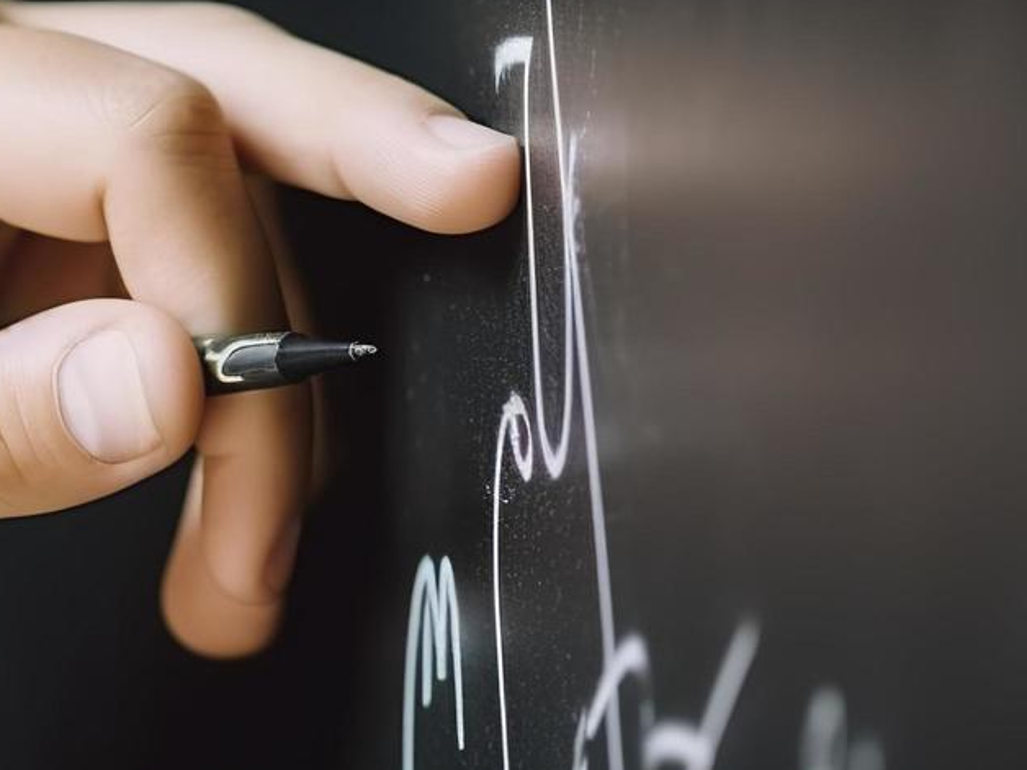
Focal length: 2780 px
- What distance separates the black pen seen at (270,358) from the camera?
- Measured from the camera, the black pen seen at (270,358) is 380 mm away.
